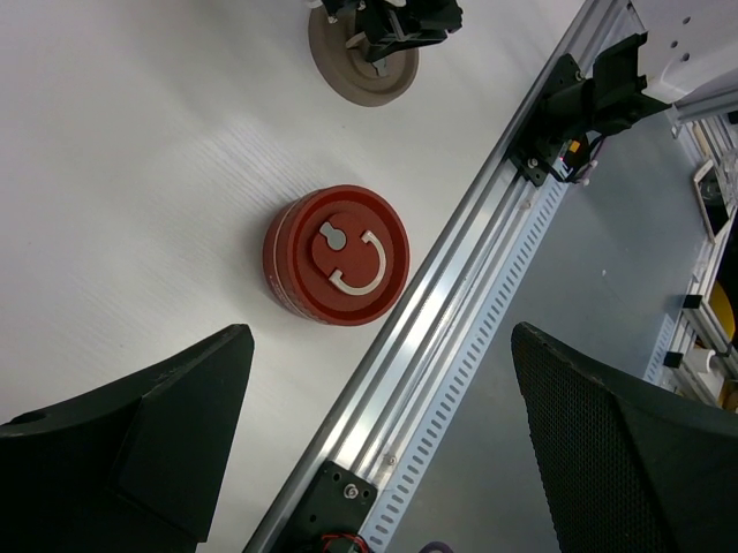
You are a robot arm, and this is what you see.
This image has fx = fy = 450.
### Give me the range from the camera to point (x=394, y=225).
38.9 cm

### Can you tell me whether point (x=93, y=108) or point (x=601, y=148) is closer to the camera?
point (x=93, y=108)

### Is point (x=95, y=197) or point (x=524, y=168) the nearer one?
point (x=95, y=197)

### Which is nearer to the camera, would you say: point (x=261, y=150) or point (x=574, y=315)?
point (x=261, y=150)

